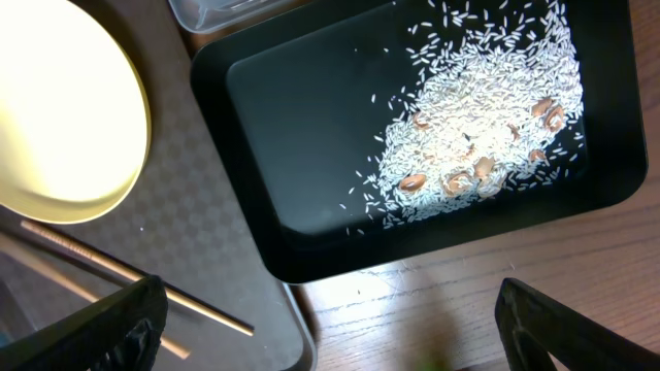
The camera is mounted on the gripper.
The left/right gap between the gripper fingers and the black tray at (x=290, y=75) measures 1 in to the left.
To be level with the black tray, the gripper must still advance 8 in.
